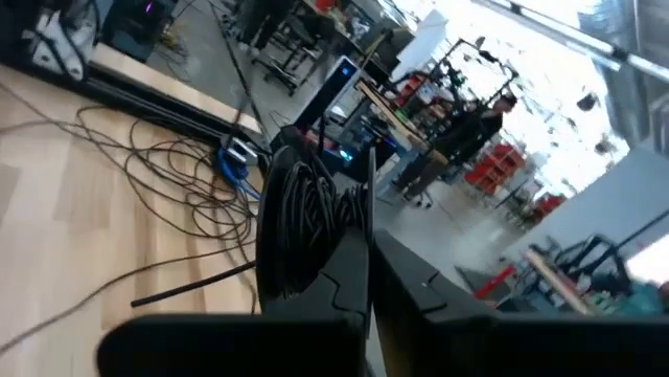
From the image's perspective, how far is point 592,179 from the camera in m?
4.686

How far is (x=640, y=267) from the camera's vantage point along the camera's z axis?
10.017ft

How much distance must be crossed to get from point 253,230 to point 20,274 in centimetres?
24.6

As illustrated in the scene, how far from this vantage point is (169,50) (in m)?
2.928

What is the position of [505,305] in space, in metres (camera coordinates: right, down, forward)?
(1.217, 0.837, 2.373)

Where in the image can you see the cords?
(179, 179)

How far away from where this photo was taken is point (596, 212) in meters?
4.484

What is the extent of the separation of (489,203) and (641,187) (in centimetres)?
179.7

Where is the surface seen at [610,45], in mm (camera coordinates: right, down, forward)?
(2669, -1352, 3218)

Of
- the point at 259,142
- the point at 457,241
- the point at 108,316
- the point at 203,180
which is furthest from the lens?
the point at 457,241

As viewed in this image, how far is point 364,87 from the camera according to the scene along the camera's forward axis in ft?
11.663

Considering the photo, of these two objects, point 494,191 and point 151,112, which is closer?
point 151,112

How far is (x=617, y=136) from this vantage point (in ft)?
14.566

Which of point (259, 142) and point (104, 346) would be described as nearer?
point (104, 346)

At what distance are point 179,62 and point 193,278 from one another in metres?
3.030

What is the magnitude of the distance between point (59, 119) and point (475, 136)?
12.144ft

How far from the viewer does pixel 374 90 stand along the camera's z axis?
371.6cm

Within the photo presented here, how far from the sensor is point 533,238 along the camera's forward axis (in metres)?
4.869
